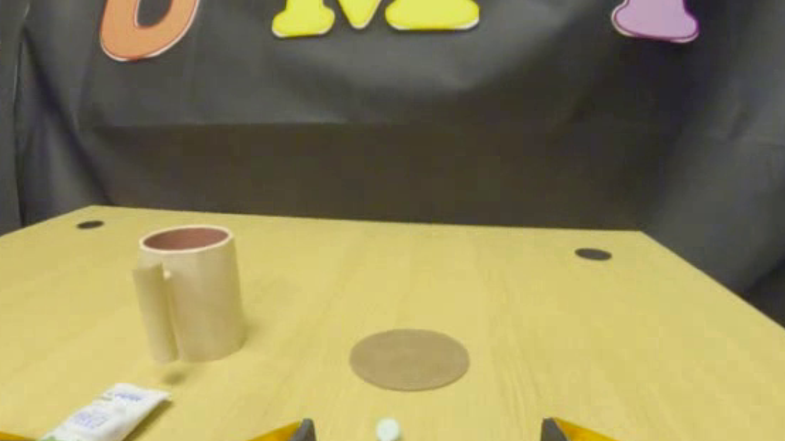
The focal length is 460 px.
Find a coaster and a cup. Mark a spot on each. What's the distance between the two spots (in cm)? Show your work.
Coaster: pixel (404, 359), depth ≈ 31.9 cm
Cup: pixel (189, 292), depth ≈ 27.4 cm
Gap across the image ≈ 15.6 cm
Depth gap = 31.9 − 27.4 = 4.5 cm
Distance = √(gap across the image² + depth gap²) = √(15.6² + 4.5²) = 16.2 cm
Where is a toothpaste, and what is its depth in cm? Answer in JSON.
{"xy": [101, 416], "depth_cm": 18.8}
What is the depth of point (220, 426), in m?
0.22
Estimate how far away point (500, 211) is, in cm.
73.2
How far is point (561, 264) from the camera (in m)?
0.56
